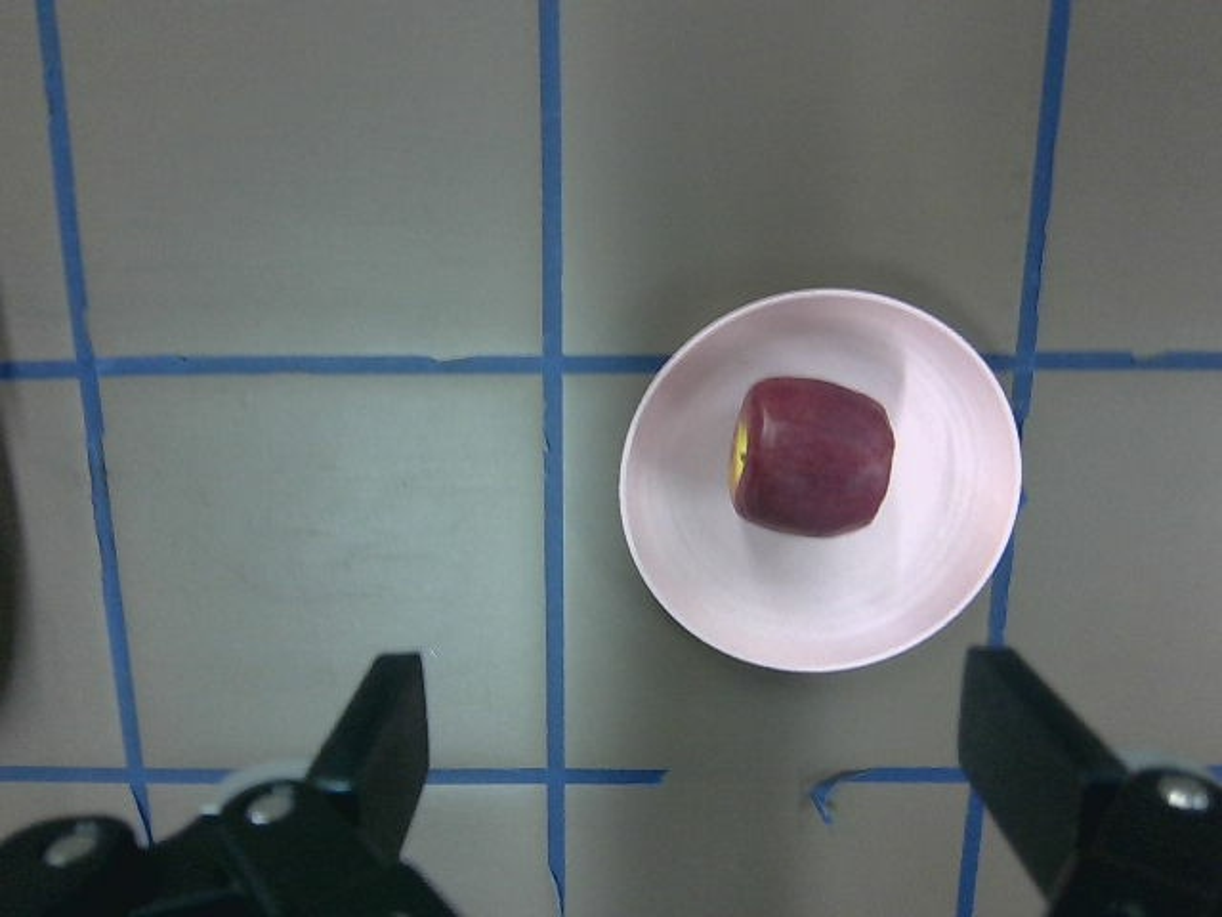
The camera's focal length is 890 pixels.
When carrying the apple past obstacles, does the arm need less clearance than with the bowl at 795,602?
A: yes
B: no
A: yes

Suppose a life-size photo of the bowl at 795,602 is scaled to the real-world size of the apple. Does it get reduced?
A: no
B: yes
B: yes

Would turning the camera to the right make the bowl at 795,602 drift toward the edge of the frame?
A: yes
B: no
B: no

